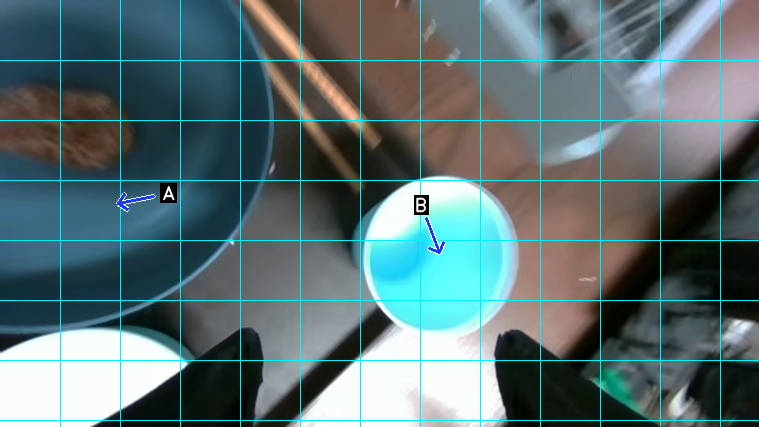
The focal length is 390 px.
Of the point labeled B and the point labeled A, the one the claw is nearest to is the point labeled B.
